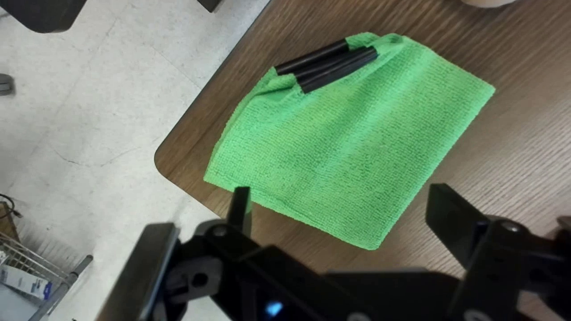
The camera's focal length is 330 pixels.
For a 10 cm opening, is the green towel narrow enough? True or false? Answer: False.
